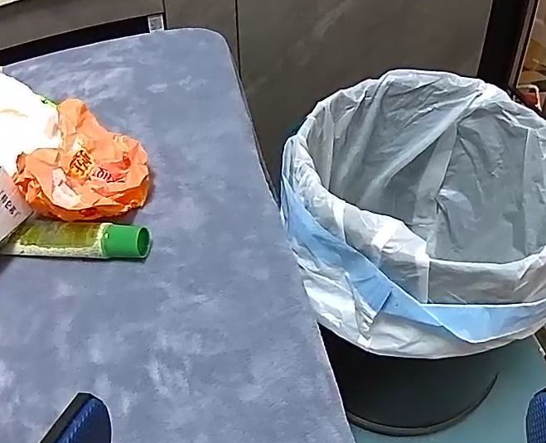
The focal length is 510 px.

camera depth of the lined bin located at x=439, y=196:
55 cm
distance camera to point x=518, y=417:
50 cm
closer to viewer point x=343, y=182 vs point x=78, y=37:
point x=343, y=182
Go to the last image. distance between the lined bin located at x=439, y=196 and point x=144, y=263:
36 cm
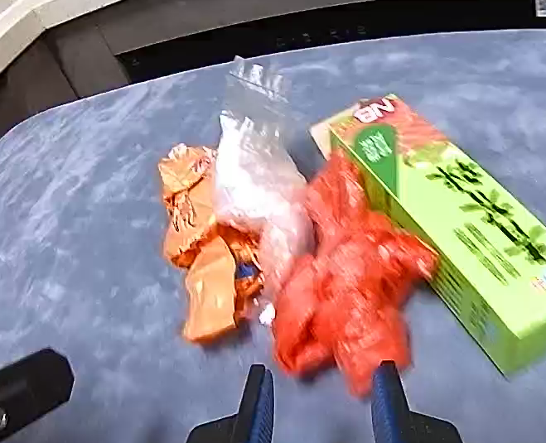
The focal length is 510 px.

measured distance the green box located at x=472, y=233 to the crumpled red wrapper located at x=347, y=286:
5 cm
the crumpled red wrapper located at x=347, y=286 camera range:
18 cm
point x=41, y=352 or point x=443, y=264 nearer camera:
point x=41, y=352
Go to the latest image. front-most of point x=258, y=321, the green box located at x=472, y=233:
the green box located at x=472, y=233
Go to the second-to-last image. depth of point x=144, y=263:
32 cm
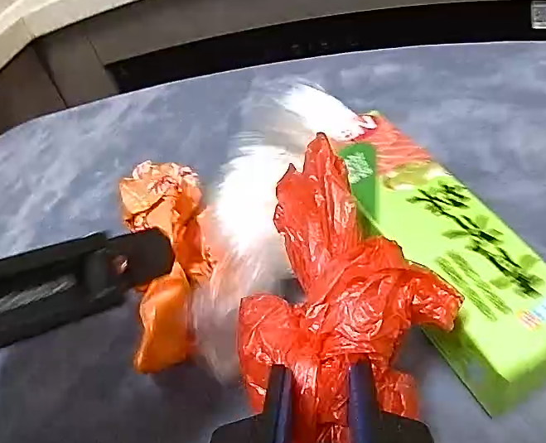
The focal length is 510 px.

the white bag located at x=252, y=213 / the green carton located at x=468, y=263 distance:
8 cm
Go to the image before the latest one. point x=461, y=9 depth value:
53 cm
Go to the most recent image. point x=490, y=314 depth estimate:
15 cm
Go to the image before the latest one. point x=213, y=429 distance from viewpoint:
9 cm
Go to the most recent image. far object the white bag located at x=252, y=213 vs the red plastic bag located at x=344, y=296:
the white bag
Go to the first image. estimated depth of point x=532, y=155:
43 cm
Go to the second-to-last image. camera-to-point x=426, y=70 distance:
31 cm
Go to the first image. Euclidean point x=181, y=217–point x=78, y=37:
59 cm
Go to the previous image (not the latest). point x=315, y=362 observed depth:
18 cm
